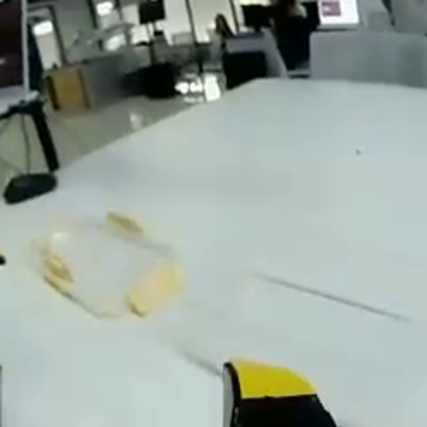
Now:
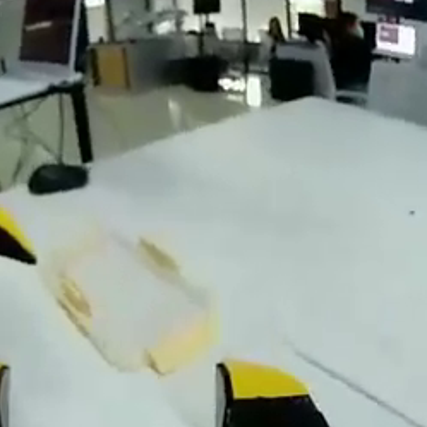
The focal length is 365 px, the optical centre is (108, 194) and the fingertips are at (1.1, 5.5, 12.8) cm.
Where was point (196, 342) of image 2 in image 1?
[172, 286]
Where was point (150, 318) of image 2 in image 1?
[126, 274]
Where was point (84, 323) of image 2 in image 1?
[68, 288]
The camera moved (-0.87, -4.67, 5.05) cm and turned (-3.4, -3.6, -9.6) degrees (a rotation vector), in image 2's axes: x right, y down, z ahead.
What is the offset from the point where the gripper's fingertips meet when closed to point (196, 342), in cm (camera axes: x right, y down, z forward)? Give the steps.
Match in image 1: (172, 286)
Lens distortion: too large to triangulate
Depth by eye: about 27.8 cm
Right of the camera: about 7.3 cm
Down from the camera: about 12.2 cm
Offset = (right, down, depth) - fingertips = (7.3, 12.2, 27.8) - (1.1, 5.5, 12.8) = (6.2, 6.7, 15.0) cm
If I closed now, would that point be between the fingertips? no
